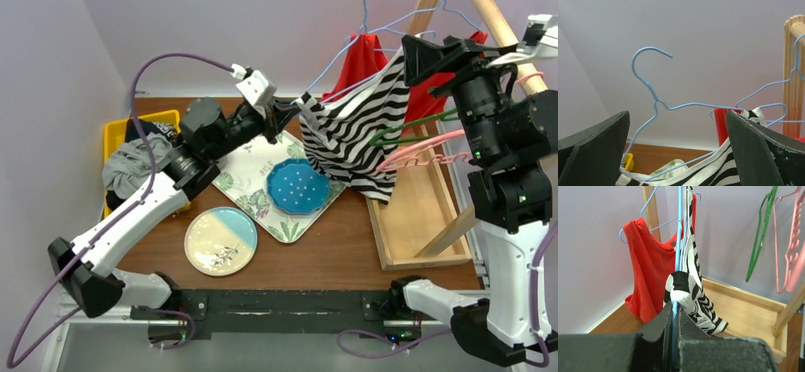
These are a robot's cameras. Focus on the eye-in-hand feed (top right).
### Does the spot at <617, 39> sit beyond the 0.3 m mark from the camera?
yes

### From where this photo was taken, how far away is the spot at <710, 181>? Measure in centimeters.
roughly 33.9 cm

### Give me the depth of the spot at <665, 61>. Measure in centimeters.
roughly 72.8 cm

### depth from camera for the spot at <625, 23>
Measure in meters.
roughly 0.694 m

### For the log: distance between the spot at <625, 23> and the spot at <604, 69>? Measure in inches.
roughly 11.4 in

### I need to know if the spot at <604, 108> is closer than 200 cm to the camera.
yes

